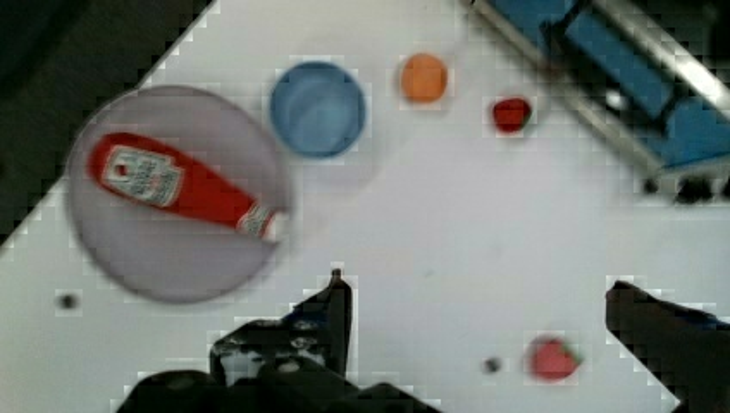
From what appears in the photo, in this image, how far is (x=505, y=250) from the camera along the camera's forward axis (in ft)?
2.03

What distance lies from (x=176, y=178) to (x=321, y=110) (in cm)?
17.0

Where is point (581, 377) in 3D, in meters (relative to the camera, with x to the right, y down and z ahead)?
(0.241, 0.205, 0.619)

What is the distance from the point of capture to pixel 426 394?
2.037ft

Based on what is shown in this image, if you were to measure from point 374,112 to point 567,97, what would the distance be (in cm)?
22.1

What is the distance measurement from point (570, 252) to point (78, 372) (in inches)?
23.20

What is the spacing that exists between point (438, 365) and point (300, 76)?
1.203 ft

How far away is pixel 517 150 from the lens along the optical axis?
61.5cm

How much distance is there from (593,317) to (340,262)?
0.988 ft

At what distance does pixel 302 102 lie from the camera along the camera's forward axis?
0.59m

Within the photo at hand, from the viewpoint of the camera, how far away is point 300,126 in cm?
59.3

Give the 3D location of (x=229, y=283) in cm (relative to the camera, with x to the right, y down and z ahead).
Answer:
(-16.0, 9.2, 59.5)

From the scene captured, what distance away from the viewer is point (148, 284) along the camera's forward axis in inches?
23.29

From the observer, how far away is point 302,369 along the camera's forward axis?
10.0 centimetres

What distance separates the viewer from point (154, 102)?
22.90 inches

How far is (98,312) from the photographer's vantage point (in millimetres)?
619

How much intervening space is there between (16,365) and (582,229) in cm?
67.9

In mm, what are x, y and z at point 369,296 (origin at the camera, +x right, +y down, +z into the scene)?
(-5, 112, 621)
